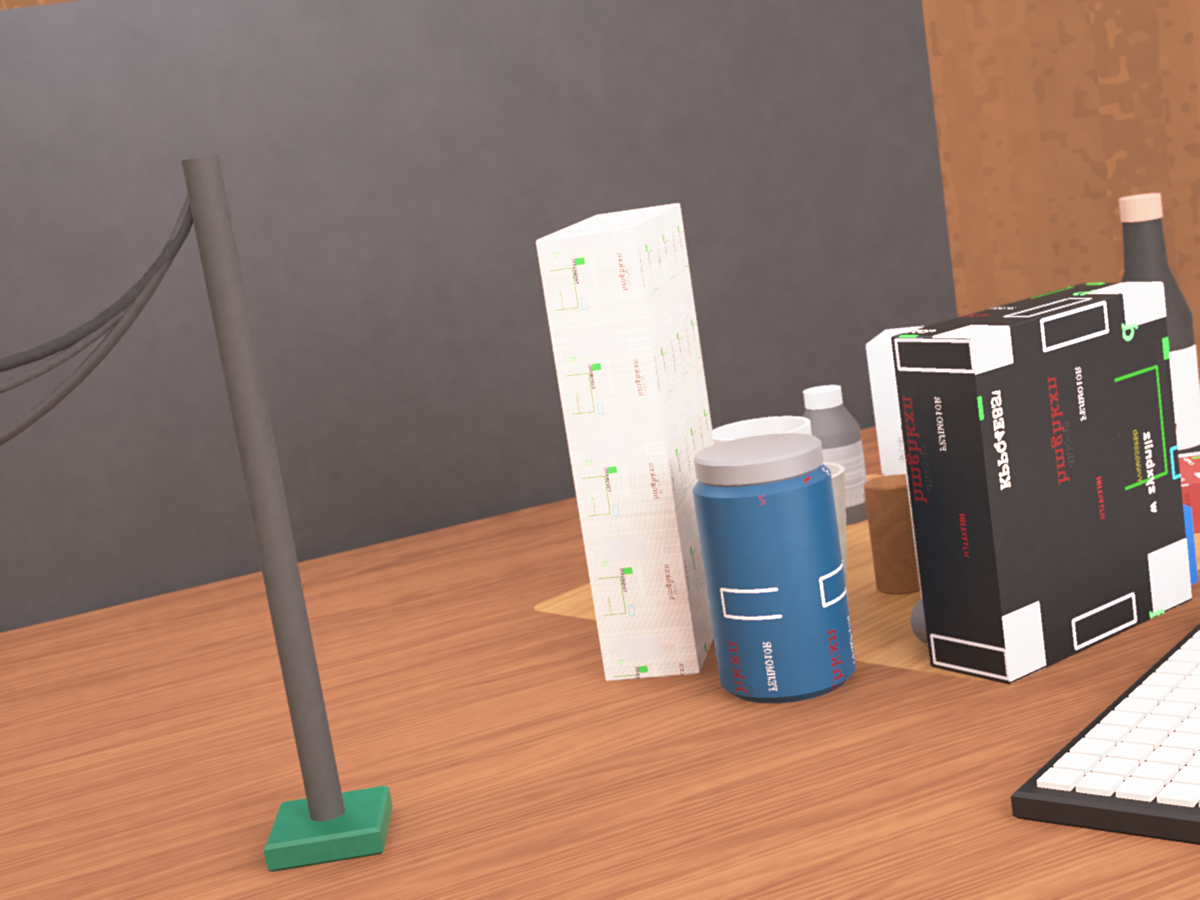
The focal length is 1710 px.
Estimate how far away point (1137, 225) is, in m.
1.279
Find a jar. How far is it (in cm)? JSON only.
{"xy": [773, 568], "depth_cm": 97.9}
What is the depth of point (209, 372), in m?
1.519
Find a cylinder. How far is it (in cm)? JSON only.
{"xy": [891, 534], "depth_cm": 116.7}
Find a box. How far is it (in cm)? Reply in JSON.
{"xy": [634, 431], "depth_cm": 105.0}
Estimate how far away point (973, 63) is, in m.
4.326
